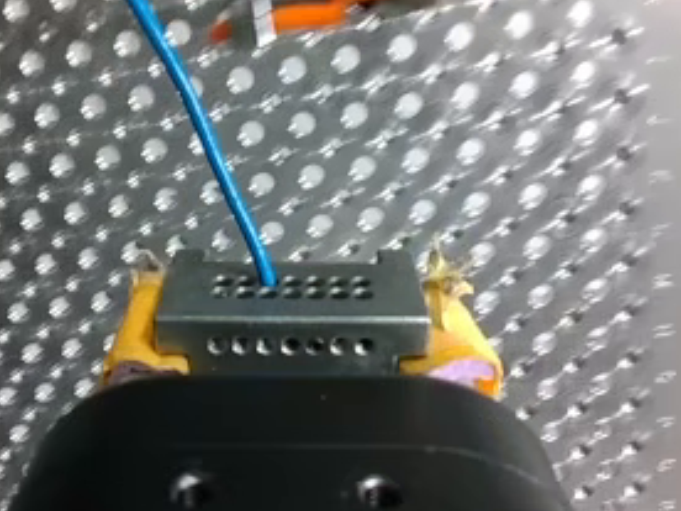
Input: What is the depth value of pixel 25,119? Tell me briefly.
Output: About 0.289 meters.
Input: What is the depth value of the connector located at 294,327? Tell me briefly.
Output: About 0.116 meters.
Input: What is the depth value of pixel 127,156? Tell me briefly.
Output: About 0.289 meters.
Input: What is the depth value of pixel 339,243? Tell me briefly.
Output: About 0.292 meters.
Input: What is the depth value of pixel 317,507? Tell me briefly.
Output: About 0.072 meters.
